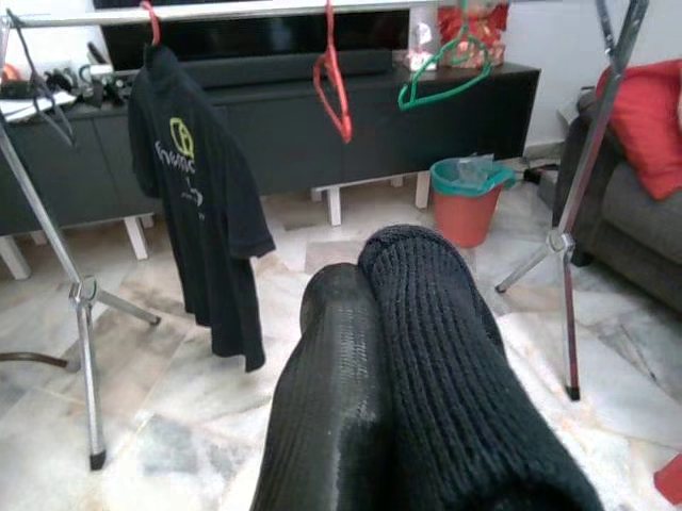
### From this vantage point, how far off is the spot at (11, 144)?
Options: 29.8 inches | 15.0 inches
29.8 inches

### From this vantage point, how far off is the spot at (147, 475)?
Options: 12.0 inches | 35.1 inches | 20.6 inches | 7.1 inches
35.1 inches

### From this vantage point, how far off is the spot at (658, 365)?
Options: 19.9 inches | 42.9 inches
42.9 inches

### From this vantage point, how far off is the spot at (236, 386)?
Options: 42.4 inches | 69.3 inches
42.4 inches

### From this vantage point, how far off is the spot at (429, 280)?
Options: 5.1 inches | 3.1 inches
3.1 inches

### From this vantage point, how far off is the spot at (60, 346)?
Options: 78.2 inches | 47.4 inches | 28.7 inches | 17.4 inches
47.4 inches

